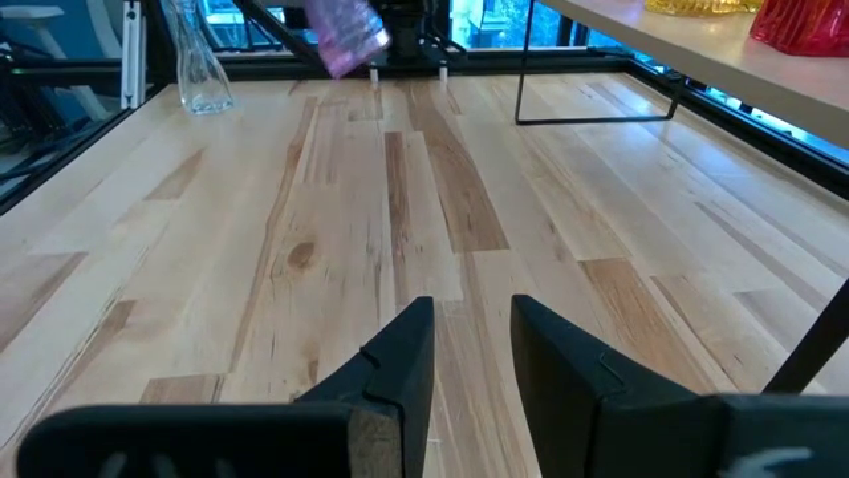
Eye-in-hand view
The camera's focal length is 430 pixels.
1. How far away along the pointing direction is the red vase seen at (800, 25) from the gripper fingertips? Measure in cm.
That'd be 14.0 centimetres.
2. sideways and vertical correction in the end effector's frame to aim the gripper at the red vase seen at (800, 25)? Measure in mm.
Shift 171 millimetres right and 81 millimetres up.
